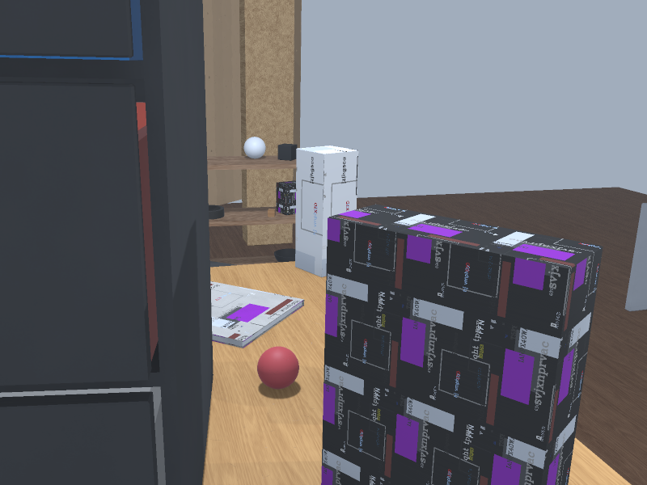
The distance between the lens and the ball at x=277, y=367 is 62.9 cm.
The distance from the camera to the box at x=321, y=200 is 96.0 cm.
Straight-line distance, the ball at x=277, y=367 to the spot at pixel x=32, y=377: 33.6 cm.
